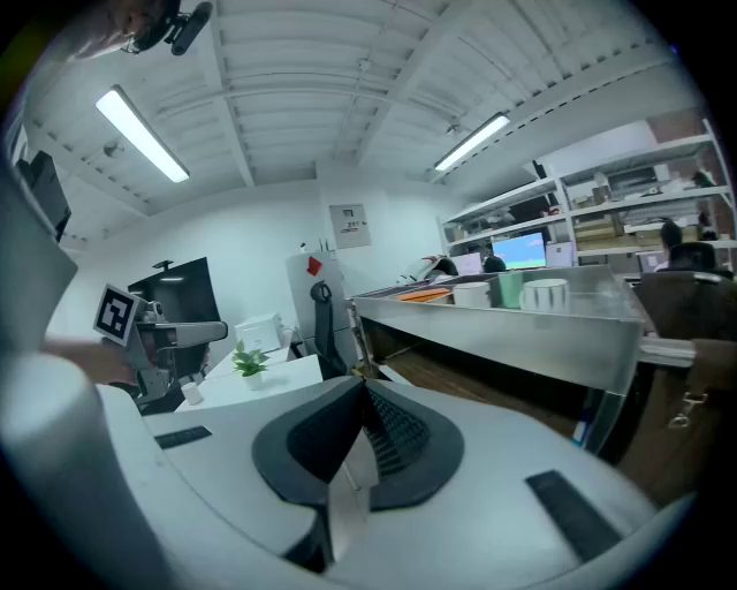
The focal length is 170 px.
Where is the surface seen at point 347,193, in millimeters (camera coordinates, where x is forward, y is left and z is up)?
(2140, 220, 1326)

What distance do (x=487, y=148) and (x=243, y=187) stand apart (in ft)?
12.304

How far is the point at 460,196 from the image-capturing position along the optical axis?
313.2 cm

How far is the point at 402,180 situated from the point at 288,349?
3.035m

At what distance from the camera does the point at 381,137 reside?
179.5 cm

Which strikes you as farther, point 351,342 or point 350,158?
point 350,158

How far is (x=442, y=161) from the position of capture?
184.9cm

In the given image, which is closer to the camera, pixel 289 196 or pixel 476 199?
pixel 289 196

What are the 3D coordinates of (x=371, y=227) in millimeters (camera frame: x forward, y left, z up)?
(2261, -104, 869)

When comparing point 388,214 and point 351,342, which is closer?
point 351,342

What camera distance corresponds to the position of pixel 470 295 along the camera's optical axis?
31.4cm

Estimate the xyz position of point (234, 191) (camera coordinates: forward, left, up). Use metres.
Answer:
(1.828, 1.741, 1.349)

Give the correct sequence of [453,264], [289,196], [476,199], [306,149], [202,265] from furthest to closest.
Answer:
[476,199] > [289,196] > [306,149] > [202,265] > [453,264]

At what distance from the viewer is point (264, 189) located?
1.967m

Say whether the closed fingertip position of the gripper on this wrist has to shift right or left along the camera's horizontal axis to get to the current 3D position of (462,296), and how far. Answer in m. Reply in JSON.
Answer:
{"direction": "right", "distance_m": 0.205}

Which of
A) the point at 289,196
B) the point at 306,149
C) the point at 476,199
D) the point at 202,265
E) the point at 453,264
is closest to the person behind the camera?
the point at 453,264

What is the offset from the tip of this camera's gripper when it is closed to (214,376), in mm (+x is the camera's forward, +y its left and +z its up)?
(757, 968, -500)

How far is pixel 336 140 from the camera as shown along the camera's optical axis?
171.7 centimetres

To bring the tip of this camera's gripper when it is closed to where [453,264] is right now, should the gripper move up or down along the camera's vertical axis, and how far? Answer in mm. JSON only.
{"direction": "up", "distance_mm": 241}

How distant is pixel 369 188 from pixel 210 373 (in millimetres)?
2689

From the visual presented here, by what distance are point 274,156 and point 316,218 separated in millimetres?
975

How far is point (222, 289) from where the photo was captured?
1833 millimetres

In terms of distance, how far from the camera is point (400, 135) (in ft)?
5.854

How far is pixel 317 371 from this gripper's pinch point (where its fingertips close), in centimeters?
85.0

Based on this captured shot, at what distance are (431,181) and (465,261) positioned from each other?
5.612 ft

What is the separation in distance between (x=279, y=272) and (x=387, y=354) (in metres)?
1.830

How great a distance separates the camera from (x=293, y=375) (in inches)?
32.66
